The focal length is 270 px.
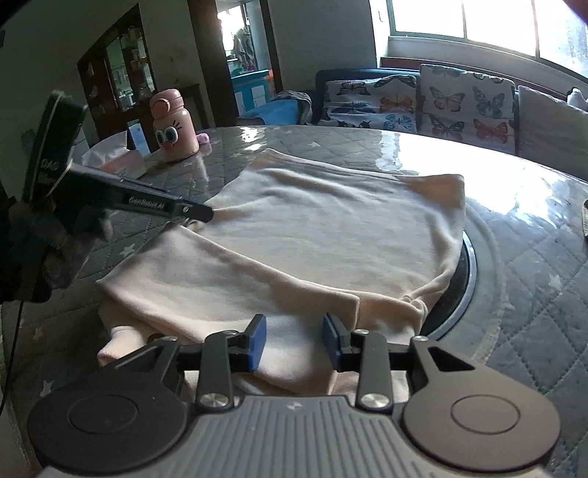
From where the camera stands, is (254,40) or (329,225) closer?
(329,225)

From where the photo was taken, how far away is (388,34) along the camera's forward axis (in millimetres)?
1688

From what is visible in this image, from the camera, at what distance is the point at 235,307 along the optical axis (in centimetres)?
19.3

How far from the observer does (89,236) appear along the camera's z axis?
190 mm

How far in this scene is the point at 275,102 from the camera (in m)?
1.505

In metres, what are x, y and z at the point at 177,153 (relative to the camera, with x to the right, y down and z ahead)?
(-0.239, -0.209, 0.498)

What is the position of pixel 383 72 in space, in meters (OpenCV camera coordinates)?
(0.572, -1.178, 1.417)

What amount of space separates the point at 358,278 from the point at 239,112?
10.628 feet

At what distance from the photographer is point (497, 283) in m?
0.179

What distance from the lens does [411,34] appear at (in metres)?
1.648

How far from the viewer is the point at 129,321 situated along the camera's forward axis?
183 mm

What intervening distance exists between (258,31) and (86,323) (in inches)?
176.13

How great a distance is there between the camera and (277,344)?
16.4cm

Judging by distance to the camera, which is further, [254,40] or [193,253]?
[254,40]

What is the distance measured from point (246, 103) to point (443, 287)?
3463 millimetres

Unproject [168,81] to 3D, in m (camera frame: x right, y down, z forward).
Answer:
(-1.366, -1.891, 2.308)

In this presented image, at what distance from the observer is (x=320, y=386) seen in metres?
0.127

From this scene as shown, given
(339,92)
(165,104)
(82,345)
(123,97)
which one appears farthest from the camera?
(123,97)

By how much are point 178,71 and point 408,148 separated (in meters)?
2.862

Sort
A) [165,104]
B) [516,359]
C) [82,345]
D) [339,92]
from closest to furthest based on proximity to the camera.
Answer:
[516,359] → [82,345] → [165,104] → [339,92]

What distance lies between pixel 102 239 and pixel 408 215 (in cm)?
29.6

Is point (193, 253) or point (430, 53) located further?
point (430, 53)

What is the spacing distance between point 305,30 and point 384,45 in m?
0.637
